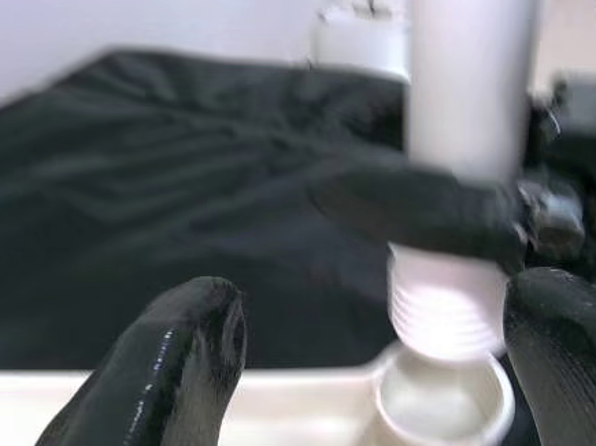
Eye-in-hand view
Judging by eye, the spot at (521, 257) is 16.3cm from the camera.
The range from the camera to the spot at (519, 200) is 16.2cm.
Seen from the camera, the spot at (574, 391) lies at a depth of 7.1cm.
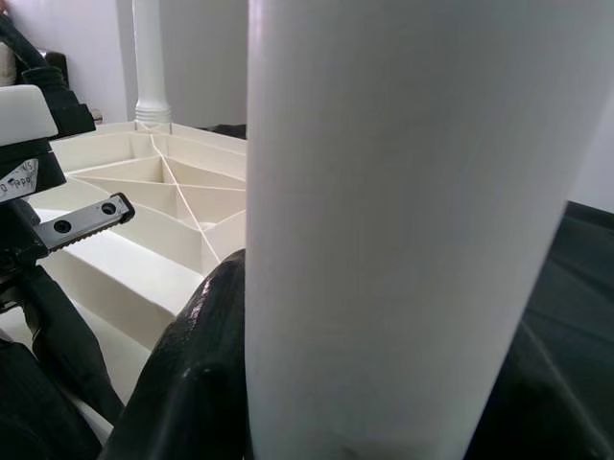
Judging by eye, the spot at (31, 183) is 11.5cm from the camera.
The range from the camera to the spot at (31, 385) is 13.3cm.
Seen from the camera, the spot at (83, 334) lies at a depth of 15.4cm.
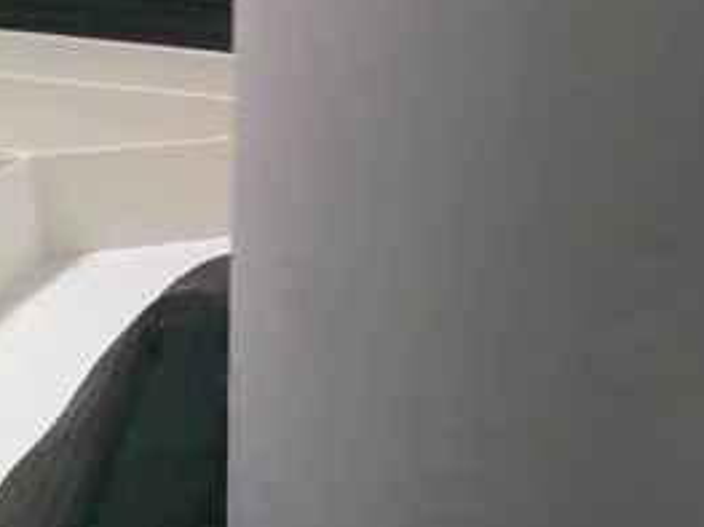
Judging by eye, the spot at (153, 434) is 6.5cm from the camera.
The range from the camera to the spot at (28, 204) is 29.6cm.
Seen from the camera, the spot at (675, 30) lies at a depth of 4.3cm.
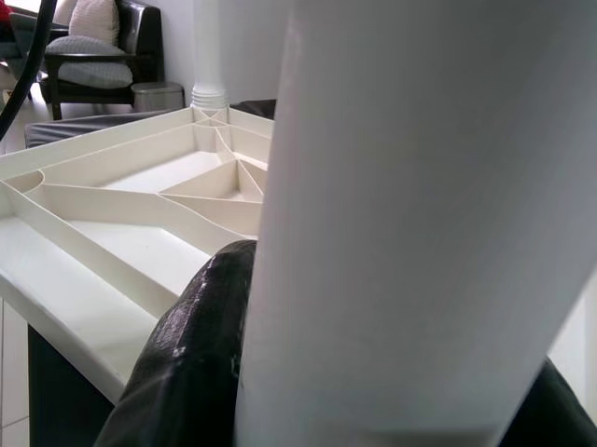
Judging by eye, the spot at (357, 79) is 5.1cm from the camera.
The range from the camera to the leg at (410, 214) is 5.2cm.
Seen from the camera, the spot at (234, 395) lies at a depth of 5.8cm.
